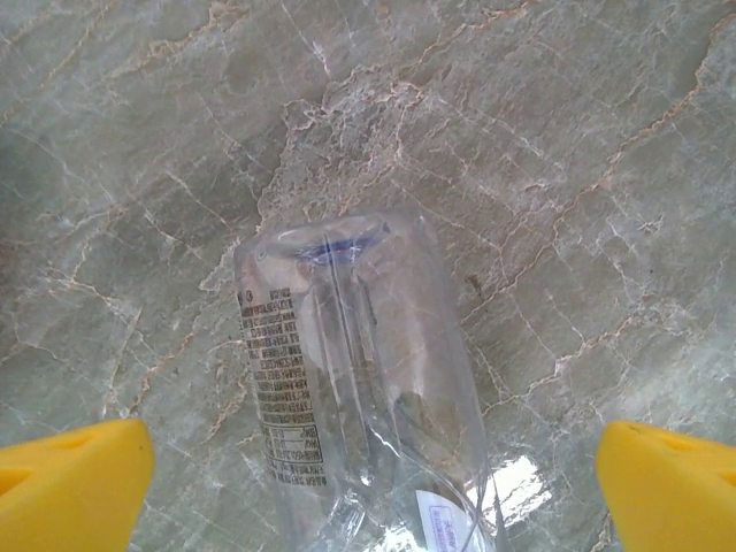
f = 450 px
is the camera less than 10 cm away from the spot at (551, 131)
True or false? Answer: false
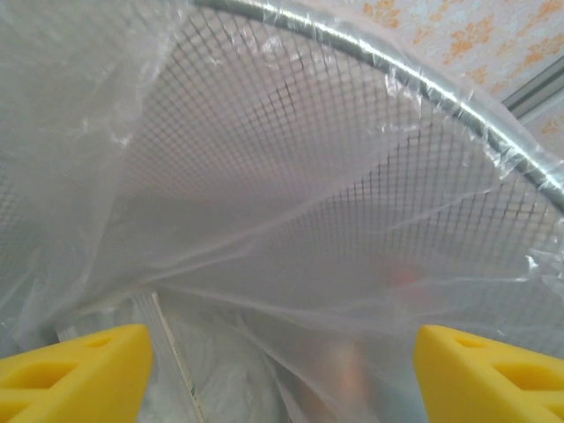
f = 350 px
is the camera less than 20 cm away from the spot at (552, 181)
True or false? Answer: true
